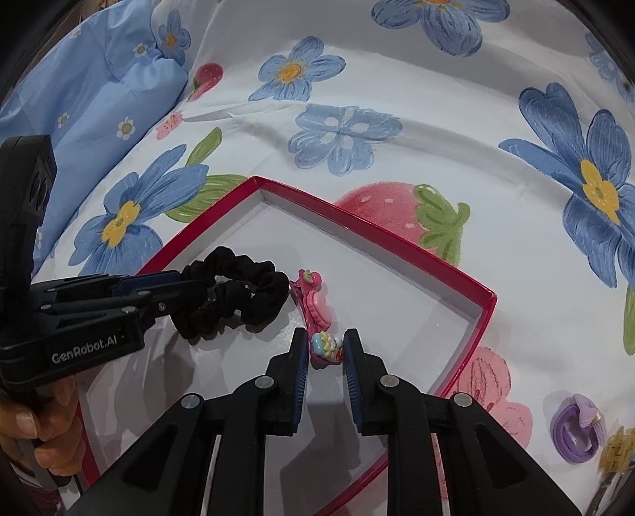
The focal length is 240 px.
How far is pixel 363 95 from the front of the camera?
22.3 centimetres

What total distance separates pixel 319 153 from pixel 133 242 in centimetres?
22.2

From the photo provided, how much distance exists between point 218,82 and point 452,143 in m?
0.429

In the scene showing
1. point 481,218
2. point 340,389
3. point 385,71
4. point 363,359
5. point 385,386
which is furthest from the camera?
point 385,71

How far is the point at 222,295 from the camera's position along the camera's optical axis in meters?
0.137

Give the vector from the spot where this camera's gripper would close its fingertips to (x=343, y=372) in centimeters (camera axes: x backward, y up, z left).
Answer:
(0.9, -1.6, -1.0)

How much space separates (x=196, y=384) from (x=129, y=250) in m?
0.179

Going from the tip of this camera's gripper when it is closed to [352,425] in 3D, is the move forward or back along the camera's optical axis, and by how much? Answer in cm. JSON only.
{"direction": "back", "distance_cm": 2.5}

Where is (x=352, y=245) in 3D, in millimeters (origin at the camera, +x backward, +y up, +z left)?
(-162, 18, -20)

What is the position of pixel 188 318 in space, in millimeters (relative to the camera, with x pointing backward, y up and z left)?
(-138, -30, 86)

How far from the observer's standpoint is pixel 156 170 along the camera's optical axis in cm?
27.8

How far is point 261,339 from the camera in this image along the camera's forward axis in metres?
0.140

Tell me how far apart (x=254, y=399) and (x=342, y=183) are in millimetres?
181

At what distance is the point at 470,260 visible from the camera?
0.435ft

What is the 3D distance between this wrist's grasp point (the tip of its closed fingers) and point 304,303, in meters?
0.023

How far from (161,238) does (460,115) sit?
1.091 ft

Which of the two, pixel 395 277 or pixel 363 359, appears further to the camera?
pixel 395 277

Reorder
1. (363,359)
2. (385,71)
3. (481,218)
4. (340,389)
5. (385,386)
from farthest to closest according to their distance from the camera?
(385,71), (481,218), (340,389), (363,359), (385,386)

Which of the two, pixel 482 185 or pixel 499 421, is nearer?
pixel 499 421

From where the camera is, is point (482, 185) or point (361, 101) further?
point (361, 101)

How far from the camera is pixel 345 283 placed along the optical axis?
0.149m

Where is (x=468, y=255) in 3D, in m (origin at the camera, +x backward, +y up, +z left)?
(-0.134, 0.011, -0.092)

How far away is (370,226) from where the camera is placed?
0.143 m

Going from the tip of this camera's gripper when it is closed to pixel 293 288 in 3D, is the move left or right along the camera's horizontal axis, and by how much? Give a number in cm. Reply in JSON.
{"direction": "left", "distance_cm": 1.9}

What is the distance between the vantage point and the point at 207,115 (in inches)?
11.85

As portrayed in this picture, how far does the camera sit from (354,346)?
0.344 feet

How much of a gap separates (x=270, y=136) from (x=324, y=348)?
234 mm
